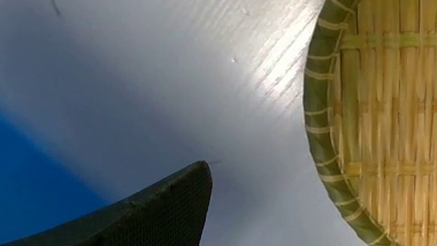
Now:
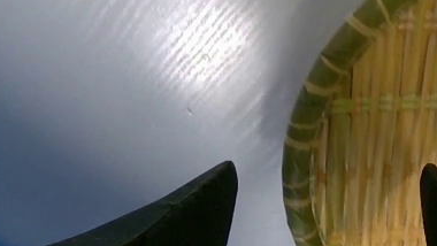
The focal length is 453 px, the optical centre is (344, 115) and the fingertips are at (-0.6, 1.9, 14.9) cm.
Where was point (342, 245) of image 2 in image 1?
[358, 175]
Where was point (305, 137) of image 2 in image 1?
[321, 69]
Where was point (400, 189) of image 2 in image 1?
[409, 124]
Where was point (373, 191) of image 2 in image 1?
[384, 124]
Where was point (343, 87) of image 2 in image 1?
[350, 24]
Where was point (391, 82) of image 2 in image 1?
[392, 20]
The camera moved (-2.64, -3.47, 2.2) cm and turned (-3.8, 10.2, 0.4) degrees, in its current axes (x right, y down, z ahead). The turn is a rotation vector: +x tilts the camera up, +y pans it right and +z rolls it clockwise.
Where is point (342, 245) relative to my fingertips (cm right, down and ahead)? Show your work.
Same point in image 1: (358, 175)
Lens distortion: small
Without the rotation = (358, 175) rotated by (3.8, -10.2, -0.4) degrees = (277, 145)
Disparity in y = 145 - 245 = -100 px
Pixels from centre = 145 - 115 = 30 px
Depth = (focal length * move down - pixels from centre * move ahead) / disparity = (453 * (-3.47) - 30 * 2.2) / (-100) = (-1571.91 - 66) / (-100) = -1637.91 / (-100) = 16.4 cm
Right of the camera = (x - centre x) * depth / focal length = (342 - 344) * 16.4 / 453 = -0.1 cm
Down from the camera = (y - centre y) * depth / focal length = (245 - 115) * 16.4 / 453 = 4.7 cm
From the fingertips = (right, down, depth) - fingertips = (-0.1, 4.7, 16.4) - (-0.6, 1.9, 14.9) = (0.5, 2.8, 1.5) cm
Between the fingers? no
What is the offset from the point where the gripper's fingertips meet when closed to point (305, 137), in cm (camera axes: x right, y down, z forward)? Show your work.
Same point in image 1: (321, 69)
Lens distortion: small
Without the rotation = (321, 69) rotated by (3.8, -10.2, -0.4) degrees = (237, 37)
Disparity in y = 37 - 137 = -100 px
Pixels from centre = 37 - 115 = -78 px
Depth = (focal length * move down - pixels from centre * move ahead) / disparity = (453 * (-3.47) - (-78) * 2.2) / (-100) = (-1571.91 - (-171.6)) / (-100) = -1400.31 / (-100) = 14.0 cm
Right of the camera = (x - centre x) * depth / focal length = (305 - 344) * 14.0 / 453 = -1.2 cm
Down from the camera = (y - centre y) * depth / focal length = (137 - 115) * 14.0 / 453 = 0.7 cm
From the fingertips = (right, down, depth) - fingertips = (-1.2, 0.7, 14.0) - (-0.6, 1.9, 14.9) = (-0.6, -1.2, -0.9) cm
Between the fingers? maybe
